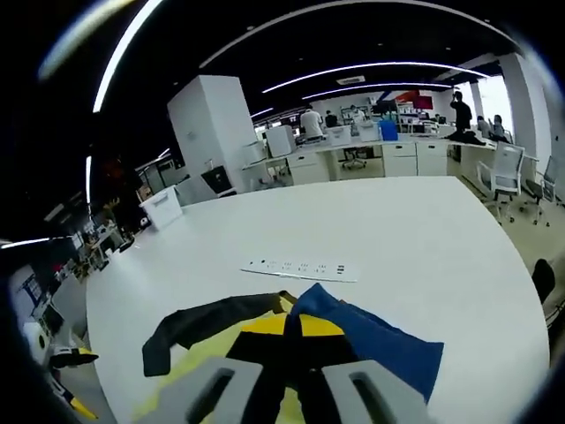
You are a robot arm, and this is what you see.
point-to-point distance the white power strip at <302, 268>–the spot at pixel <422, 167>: 199.0 cm
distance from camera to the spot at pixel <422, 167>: 158.3 cm
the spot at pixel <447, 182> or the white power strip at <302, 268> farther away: the spot at pixel <447, 182>
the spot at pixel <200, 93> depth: 195.1 cm
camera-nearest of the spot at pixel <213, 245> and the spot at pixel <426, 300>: the spot at pixel <426, 300>
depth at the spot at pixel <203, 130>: 228.0 cm
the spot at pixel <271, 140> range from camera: 214.8 cm
